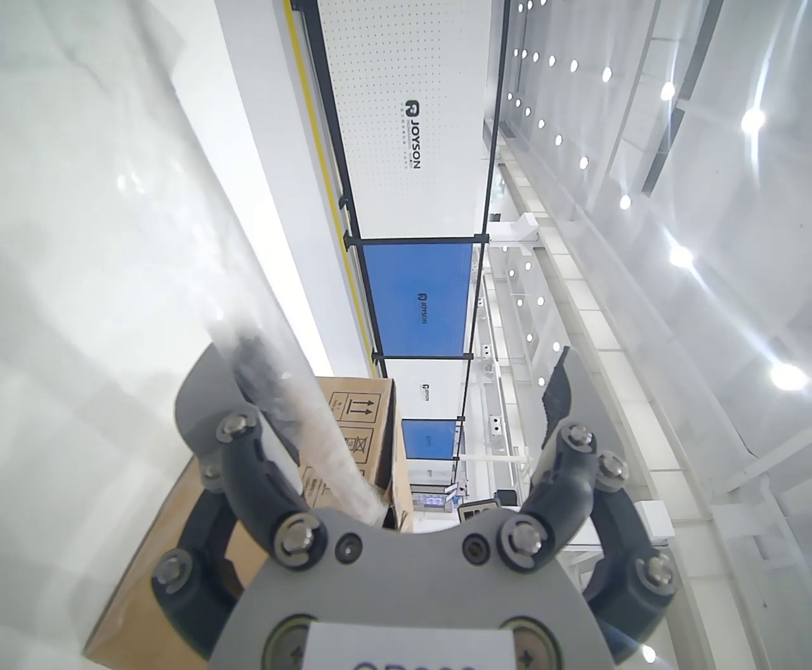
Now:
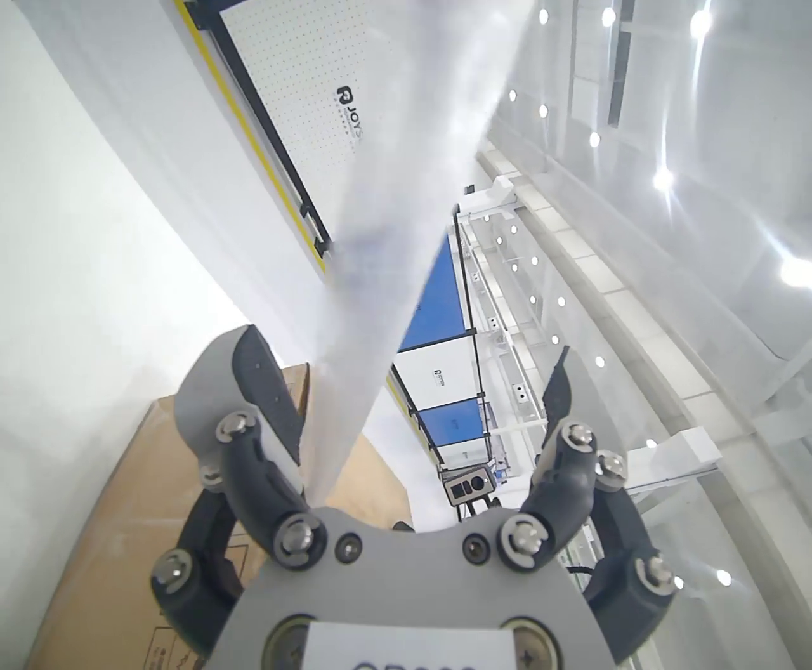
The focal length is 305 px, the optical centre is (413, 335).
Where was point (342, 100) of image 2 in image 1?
[408, 112]
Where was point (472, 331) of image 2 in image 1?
[469, 356]
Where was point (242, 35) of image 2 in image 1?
[331, 26]
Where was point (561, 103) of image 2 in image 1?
[602, 160]
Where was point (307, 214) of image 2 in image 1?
[344, 206]
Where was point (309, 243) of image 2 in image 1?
[339, 235]
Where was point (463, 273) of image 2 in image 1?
[474, 296]
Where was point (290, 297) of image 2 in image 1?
[311, 282]
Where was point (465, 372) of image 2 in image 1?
[452, 393]
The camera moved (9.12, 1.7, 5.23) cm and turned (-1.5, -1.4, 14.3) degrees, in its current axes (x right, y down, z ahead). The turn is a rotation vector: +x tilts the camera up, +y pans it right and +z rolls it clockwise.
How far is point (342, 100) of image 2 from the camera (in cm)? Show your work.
In image 1: (408, 112)
Lens distortion: too large to triangulate
Depth ≈ 179.4 cm
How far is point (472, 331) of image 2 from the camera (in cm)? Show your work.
In image 1: (469, 356)
Lens distortion: small
Without the rotation = (469, 356) rotated by (1.5, 1.4, -14.3) degrees = (479, 333)
Parallax in x = 479 - 472 = 7 px, too small to triangulate
Depth ≈ 343.4 cm
